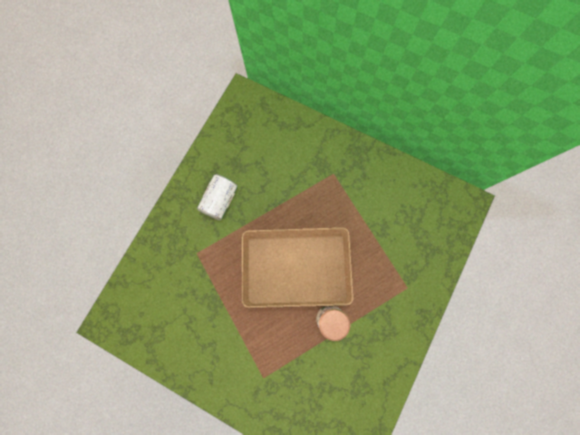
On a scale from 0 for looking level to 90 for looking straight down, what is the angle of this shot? 79 degrees
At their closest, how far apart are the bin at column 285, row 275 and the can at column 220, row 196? 3.4 inches
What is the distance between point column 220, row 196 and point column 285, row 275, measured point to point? 11.2 inches
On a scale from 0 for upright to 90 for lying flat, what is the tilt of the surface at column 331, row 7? 0 degrees
